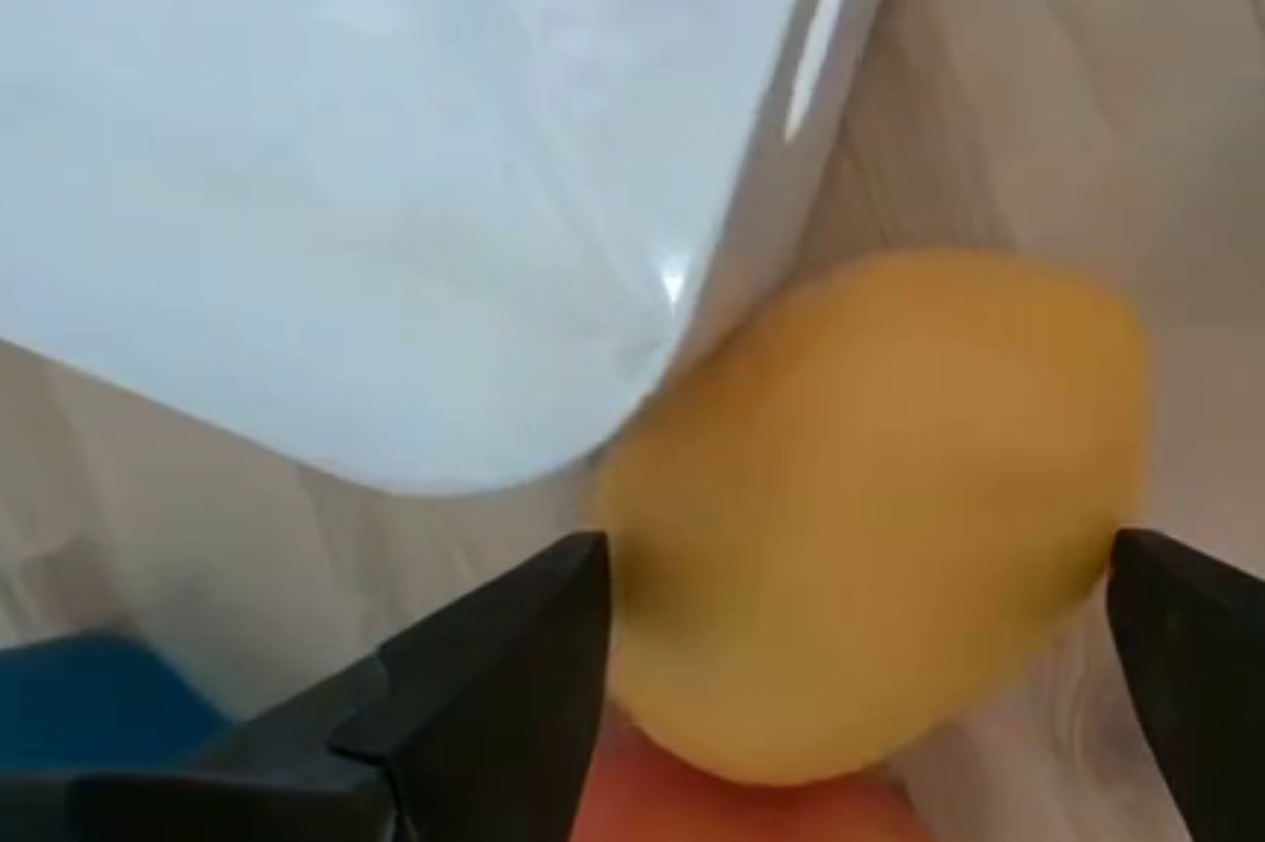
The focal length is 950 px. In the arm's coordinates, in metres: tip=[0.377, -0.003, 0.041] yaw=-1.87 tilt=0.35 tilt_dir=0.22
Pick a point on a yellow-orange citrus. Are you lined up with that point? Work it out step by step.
Yellow-orange citrus: pixel (872, 513)
Where the gripper would land: (862, 580)
Offset right in the image ~ 0.002 m
Offset up in the image ~ 0.008 m
Image right, in the arm's axes = (cos(yaw), sin(yaw)) = (cos(-1.87), sin(-1.87)) = (-0.295, -0.956)
Image up, in the arm's axes = (-sin(yaw), cos(yaw)) = (0.956, -0.295)
Move = offset right * image right + offset up * image up = 0.002 * (-0.295, -0.956) + 0.008 * (0.956, -0.295) = (0.007, -0.004) m
New position = tip + move = (0.377, -0.003) + (0.007, -0.004) = (0.384, -0.007) m
Distance to move = sqrt(0.007**2 + (-0.004)**2) = 0.008 m
Lined up (within 0.02 m)? 0.008 < 0.02, so yes
